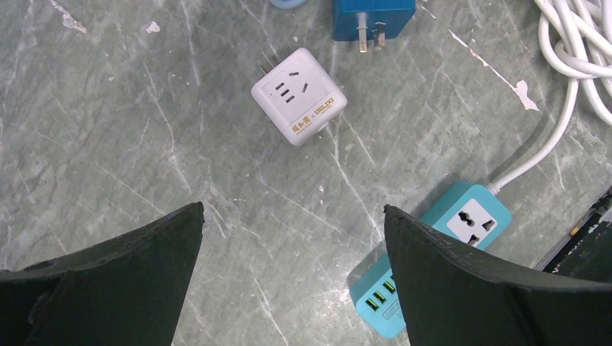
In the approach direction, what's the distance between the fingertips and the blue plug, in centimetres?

17.1 cm.

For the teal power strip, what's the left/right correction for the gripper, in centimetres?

Right 13.5 cm.

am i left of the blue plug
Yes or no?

Yes.

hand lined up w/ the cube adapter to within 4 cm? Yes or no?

Yes.

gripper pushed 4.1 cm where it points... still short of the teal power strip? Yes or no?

Yes.

